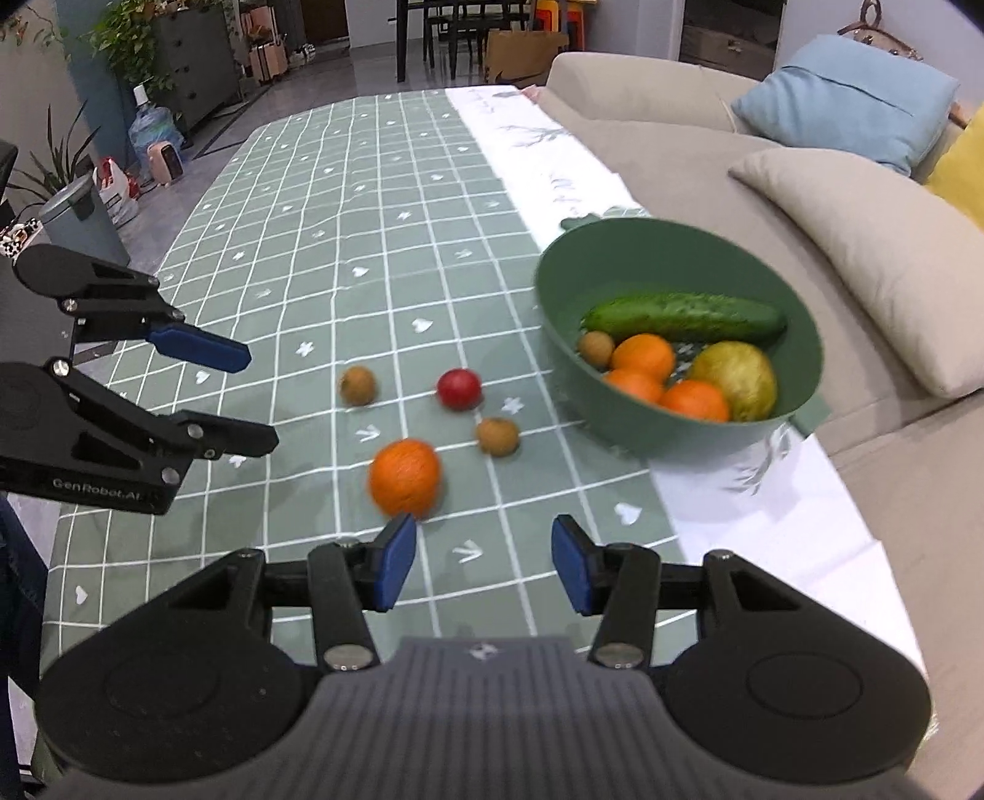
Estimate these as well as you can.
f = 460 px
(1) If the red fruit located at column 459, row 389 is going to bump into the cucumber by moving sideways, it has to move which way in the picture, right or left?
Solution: right
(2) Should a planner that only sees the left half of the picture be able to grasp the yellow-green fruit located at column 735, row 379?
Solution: no
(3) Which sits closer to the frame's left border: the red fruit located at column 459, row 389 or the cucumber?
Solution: the red fruit
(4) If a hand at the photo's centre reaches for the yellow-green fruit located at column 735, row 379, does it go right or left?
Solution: right
